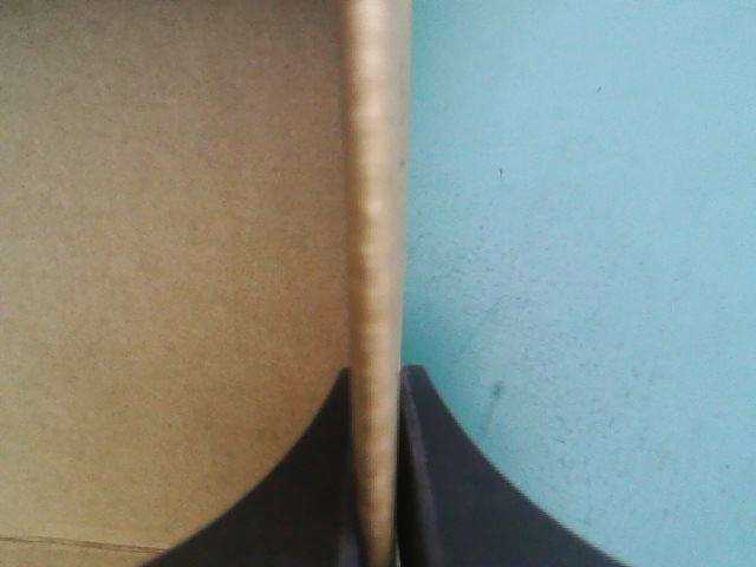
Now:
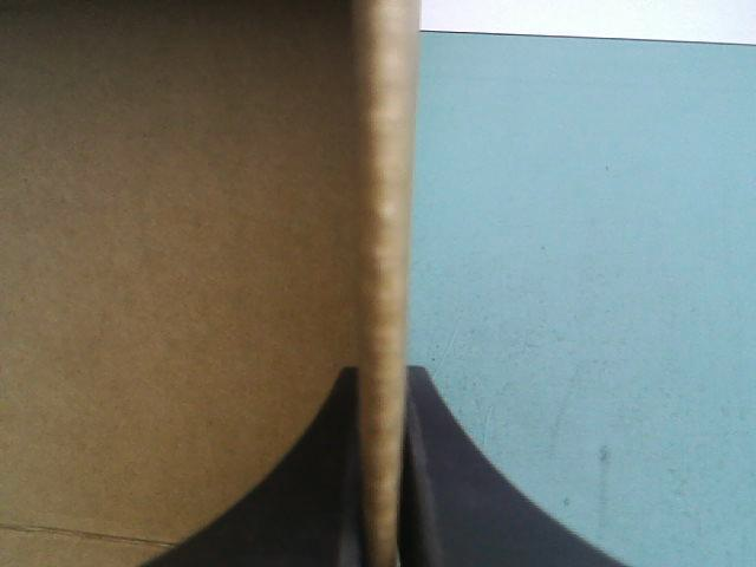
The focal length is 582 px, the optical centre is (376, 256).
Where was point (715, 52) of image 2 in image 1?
out of view
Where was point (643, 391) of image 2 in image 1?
[557, 336]
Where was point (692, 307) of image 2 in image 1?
[638, 261]
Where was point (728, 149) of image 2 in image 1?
[743, 90]
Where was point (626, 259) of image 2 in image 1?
[585, 198]
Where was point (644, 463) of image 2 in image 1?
[535, 405]
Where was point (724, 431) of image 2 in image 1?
[627, 392]
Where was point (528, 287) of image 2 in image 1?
[473, 211]
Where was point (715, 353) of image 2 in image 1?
[645, 313]
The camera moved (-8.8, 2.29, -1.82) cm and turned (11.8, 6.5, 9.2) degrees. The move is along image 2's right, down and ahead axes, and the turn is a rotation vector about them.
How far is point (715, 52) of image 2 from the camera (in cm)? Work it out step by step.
In image 1: out of view, so can't triangulate
Depth ≈ 50.8 cm
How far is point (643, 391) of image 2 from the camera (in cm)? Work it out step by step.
In image 1: (557, 336)
Lens distortion: small
Corrected for the turn = (557, 336) rotated by (-11.8, -6.5, -9.2) degrees = (514, 433)
Disparity in x = 514 - 643 = -129 px
Pixels from centre = 514 - 376 = 138 px
Depth = (focal length * move right - pixels from centre * move ahead) / disparity = (582 * (-8.8) - 138 * (-1.82)) / (-129) = (-5121.6 - (-251.16)) / (-129) = -4870.44 / (-129) = 37.8 cm
